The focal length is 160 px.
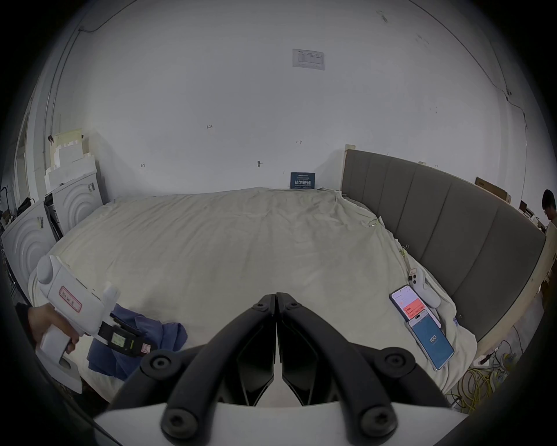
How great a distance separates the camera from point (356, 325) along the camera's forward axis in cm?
28.1

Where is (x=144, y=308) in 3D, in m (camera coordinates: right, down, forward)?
(-0.330, 0.208, 0.279)

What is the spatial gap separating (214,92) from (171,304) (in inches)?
47.34

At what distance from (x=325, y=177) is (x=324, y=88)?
658 millimetres

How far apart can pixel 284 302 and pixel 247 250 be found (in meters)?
0.43

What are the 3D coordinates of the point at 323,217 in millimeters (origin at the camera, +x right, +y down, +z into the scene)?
(192, -26, 689)

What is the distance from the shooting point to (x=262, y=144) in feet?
3.36

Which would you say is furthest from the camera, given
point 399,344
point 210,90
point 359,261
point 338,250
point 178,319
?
point 210,90

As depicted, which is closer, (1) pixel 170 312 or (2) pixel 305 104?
(1) pixel 170 312

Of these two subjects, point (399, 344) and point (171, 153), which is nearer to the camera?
point (399, 344)

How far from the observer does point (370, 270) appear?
409mm

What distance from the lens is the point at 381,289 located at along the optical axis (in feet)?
1.15

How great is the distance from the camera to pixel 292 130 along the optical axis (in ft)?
3.24

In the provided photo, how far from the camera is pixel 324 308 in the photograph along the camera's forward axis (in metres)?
0.33

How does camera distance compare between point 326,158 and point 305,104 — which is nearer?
point 305,104

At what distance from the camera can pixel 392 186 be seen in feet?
1.75

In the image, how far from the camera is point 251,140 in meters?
1.01

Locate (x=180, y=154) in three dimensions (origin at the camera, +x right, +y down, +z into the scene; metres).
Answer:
(-0.724, -0.509, 1.001)

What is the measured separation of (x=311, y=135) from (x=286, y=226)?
0.74 m

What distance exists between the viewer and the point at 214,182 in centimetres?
112.1

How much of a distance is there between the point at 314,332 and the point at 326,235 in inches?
20.92

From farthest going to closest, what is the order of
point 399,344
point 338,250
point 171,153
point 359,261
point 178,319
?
point 171,153 → point 338,250 → point 359,261 → point 178,319 → point 399,344

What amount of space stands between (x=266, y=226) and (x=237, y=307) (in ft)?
1.16
